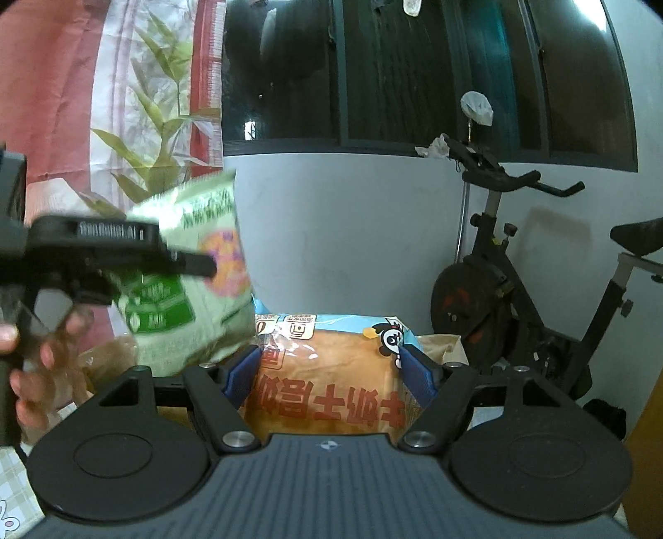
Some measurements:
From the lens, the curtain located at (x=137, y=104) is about 50.1 centimeters away.
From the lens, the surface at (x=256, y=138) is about 115.4 centimeters away.
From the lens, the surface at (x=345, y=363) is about 12.4 centimeters away.
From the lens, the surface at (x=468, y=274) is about 114.0 centimeters away.
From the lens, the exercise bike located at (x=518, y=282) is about 94.3 centimeters away.
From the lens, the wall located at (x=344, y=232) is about 123.8 centimeters away.
